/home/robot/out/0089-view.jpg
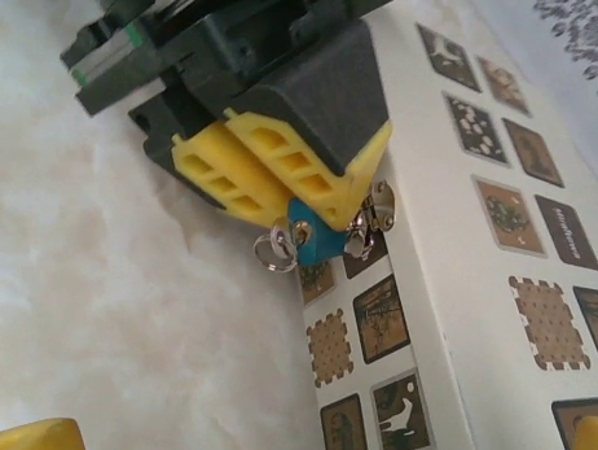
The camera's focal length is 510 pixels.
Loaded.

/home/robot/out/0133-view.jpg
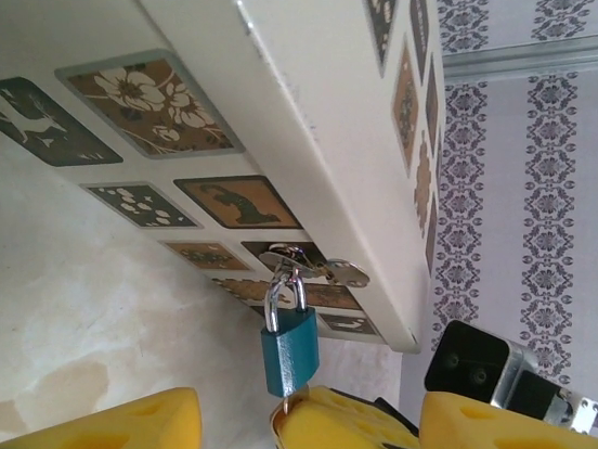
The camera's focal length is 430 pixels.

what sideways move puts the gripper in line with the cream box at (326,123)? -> About 0.003 meters to the right.
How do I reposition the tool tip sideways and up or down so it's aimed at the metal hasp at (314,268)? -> Move 0.001 meters to the right and 0.004 meters up to align with the metal hasp at (314,268).
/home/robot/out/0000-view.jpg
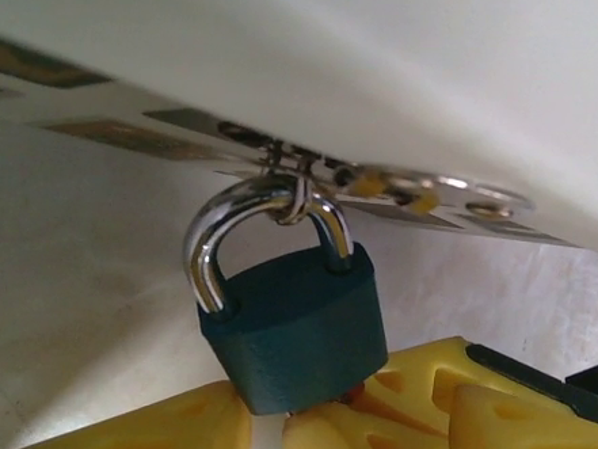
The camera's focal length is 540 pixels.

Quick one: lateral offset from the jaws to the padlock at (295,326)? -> Probably 0.007 meters to the left.
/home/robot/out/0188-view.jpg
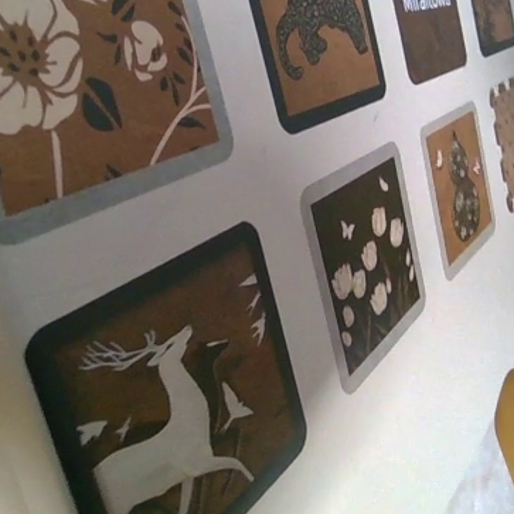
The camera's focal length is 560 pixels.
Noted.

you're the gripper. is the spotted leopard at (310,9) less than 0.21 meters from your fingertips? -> Yes
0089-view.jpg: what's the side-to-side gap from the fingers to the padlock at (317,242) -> Roughly 0.003 meters to the left for the padlock at (317,242).
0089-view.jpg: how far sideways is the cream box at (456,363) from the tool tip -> 0.041 meters to the right, more or less.
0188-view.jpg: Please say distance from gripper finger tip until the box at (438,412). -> It measures 0.086 meters.
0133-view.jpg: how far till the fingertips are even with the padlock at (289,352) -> Roughly 0.045 meters.
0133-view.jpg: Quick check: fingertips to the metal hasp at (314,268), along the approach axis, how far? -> Around 0.060 meters to go.
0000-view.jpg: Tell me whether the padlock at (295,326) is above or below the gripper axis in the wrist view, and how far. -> A correction of 0.028 meters up.
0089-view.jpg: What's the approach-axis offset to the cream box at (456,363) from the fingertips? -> It's 0.062 meters.
